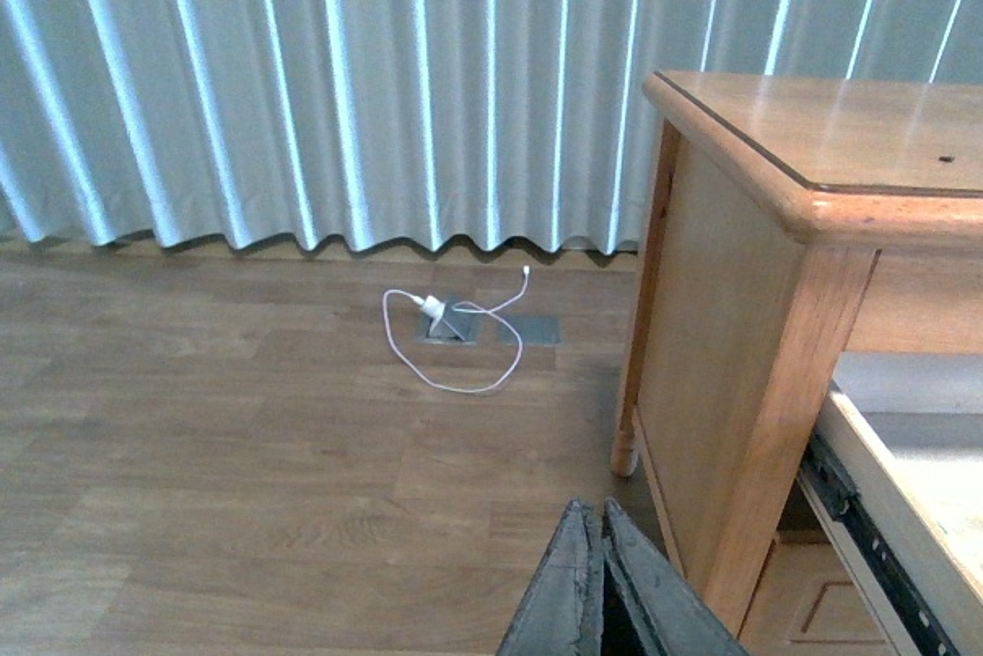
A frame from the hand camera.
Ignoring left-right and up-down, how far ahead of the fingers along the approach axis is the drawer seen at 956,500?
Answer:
260 mm more.
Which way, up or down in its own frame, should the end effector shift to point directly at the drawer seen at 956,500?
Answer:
Go down.
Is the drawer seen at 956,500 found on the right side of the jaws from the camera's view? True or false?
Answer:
true
